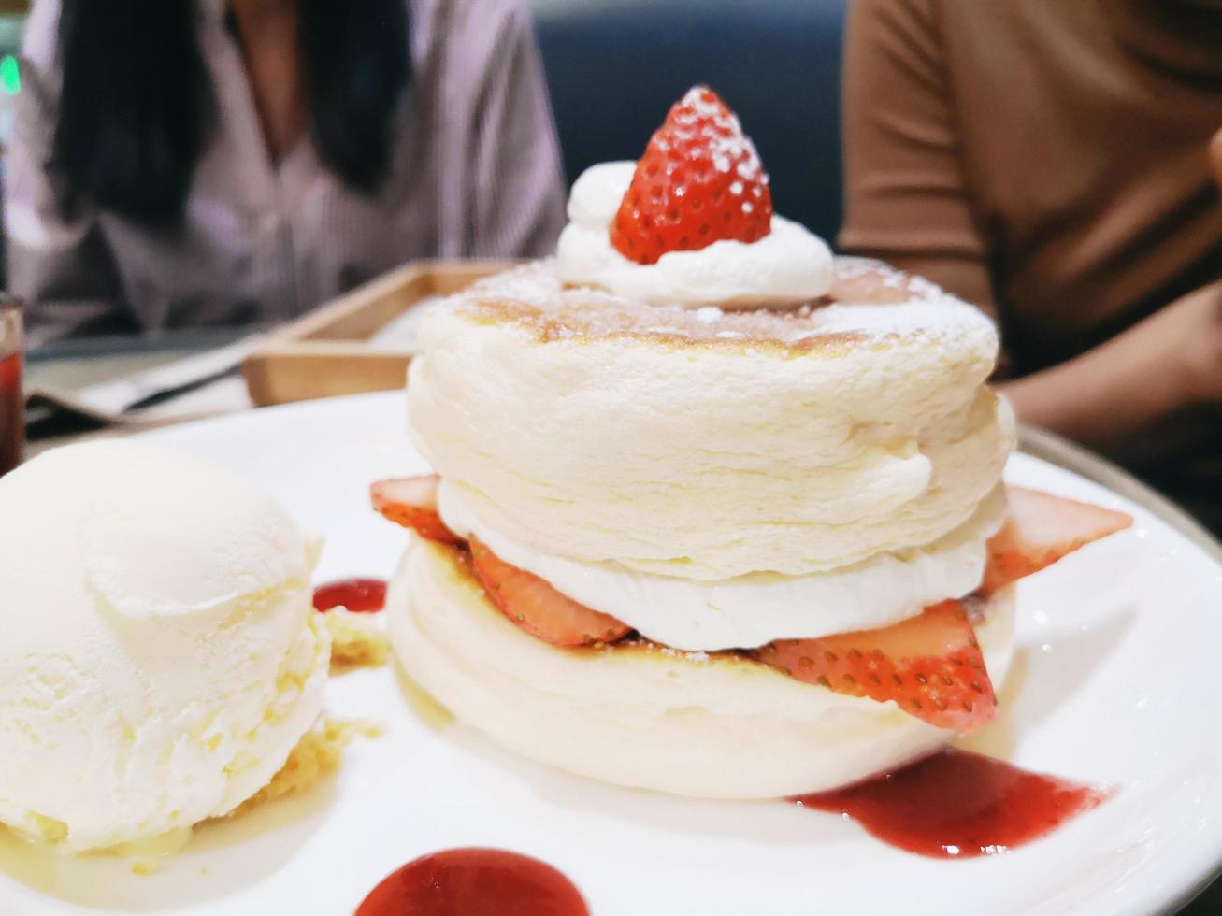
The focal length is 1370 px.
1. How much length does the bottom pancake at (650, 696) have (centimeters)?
9.5 cm
